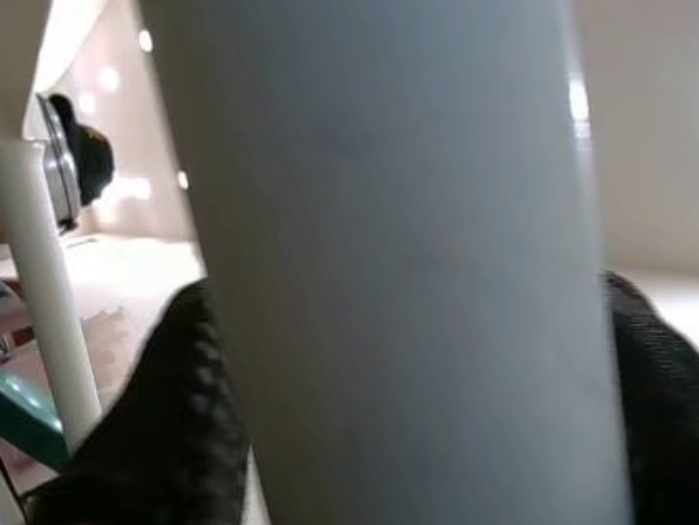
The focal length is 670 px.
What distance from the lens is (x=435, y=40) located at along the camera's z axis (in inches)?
2.02

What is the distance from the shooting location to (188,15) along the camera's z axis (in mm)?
53

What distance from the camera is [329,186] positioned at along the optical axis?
5.2 cm

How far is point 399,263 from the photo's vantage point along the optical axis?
0.052 metres

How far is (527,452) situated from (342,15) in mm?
37

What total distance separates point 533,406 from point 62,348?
51.5cm

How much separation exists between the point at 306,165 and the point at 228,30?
1.2 cm

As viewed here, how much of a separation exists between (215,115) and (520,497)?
3.9 centimetres

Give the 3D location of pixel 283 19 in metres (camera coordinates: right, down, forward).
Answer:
(-0.005, -0.018, 0.051)

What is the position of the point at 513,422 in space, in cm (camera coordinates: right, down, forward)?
(1.3, 1.3, 5.3)

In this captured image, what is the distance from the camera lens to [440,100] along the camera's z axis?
0.052 metres

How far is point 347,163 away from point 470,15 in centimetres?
1.5

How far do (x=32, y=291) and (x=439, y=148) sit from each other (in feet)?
1.657

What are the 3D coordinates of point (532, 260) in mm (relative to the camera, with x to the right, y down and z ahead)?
(14, 0, 53)

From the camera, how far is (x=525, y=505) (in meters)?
0.054

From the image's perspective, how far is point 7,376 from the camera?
95.5cm

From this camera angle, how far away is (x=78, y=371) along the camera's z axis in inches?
20.57

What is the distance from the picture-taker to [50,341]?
50.5 cm
